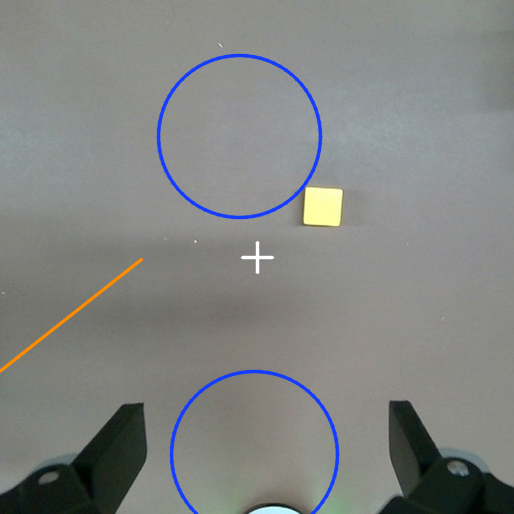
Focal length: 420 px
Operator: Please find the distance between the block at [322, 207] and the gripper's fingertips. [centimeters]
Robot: approx. 41.9 cm
